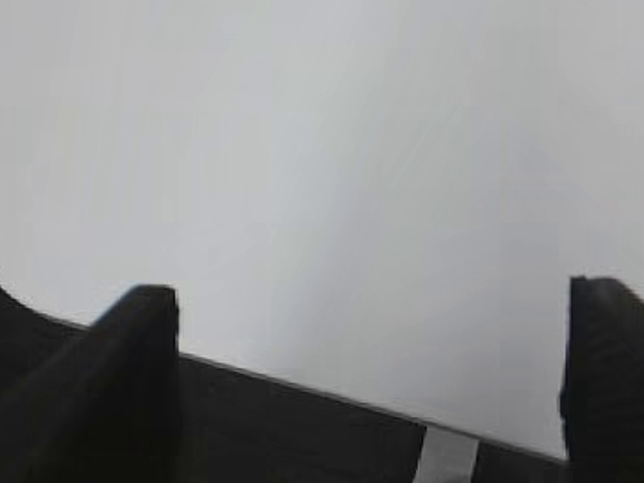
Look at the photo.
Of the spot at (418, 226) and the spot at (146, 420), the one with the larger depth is the spot at (418, 226).
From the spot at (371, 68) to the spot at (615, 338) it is 27.6 centimeters.
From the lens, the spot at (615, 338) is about 9.8 centimeters away.
